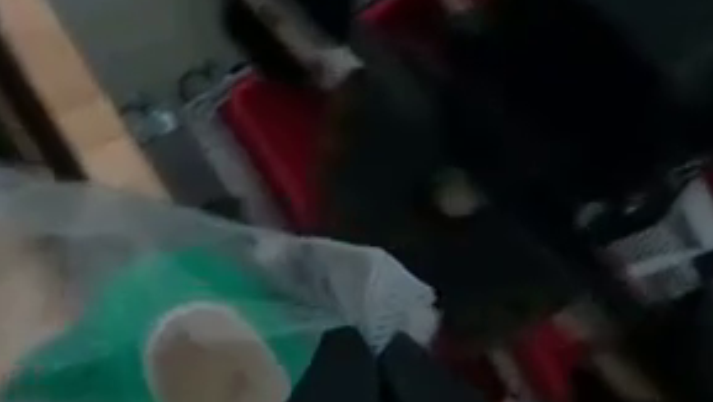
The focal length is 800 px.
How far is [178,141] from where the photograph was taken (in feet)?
6.926

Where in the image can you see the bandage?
[146,400]

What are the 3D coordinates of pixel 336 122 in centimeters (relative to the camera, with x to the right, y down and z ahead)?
(-0.5, -2.0, 20.1)

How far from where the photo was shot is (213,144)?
6.689 feet

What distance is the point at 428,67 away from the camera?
0.202 m

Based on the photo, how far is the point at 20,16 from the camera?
71.9 cm

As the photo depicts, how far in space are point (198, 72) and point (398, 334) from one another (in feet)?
8.392

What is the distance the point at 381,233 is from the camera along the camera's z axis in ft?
0.647

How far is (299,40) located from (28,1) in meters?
0.624

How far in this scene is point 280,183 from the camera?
6.499 feet

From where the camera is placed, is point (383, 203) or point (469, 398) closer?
point (469, 398)

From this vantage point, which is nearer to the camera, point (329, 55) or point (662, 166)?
point (662, 166)

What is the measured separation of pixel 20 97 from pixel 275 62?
50.7 cm

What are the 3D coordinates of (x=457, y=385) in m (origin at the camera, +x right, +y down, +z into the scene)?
(0.010, 0.019, 0.084)

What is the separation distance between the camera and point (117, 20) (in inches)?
93.08

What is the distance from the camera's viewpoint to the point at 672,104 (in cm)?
16.3
